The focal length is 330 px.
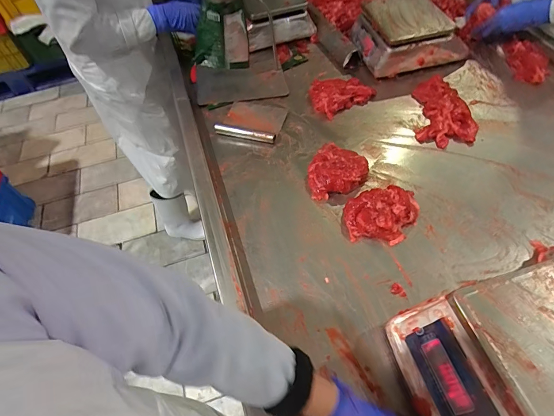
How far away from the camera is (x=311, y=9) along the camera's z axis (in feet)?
3.497

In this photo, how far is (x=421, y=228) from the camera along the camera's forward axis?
0.645 metres

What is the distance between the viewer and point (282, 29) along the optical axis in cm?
101.7

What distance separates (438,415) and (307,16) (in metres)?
1.044

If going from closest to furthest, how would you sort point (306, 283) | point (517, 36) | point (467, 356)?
point (467, 356), point (306, 283), point (517, 36)

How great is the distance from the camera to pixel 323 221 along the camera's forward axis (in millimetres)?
667

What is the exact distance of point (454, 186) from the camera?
0.701 metres

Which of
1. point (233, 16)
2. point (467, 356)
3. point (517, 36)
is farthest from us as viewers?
point (517, 36)

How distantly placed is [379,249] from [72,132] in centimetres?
233.4

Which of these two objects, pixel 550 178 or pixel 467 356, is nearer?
pixel 467 356

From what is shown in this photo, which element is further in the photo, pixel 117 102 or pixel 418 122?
pixel 117 102

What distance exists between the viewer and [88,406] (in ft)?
0.588

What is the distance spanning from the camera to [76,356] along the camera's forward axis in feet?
0.638

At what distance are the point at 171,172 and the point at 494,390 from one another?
1.213 meters

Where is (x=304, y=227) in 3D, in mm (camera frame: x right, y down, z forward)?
(56, 39, 664)

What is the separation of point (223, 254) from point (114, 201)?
1.479 meters

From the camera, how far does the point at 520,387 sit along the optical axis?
1.198 ft

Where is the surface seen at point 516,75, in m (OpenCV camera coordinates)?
(0.636, -0.353, 0.882)

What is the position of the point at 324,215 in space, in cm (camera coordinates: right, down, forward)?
(9.7, 1.6, 67.6)

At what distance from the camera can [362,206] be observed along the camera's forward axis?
644 mm

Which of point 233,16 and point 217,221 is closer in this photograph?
point 217,221

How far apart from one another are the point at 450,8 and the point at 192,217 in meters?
1.390

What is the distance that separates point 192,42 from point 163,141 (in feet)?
1.144
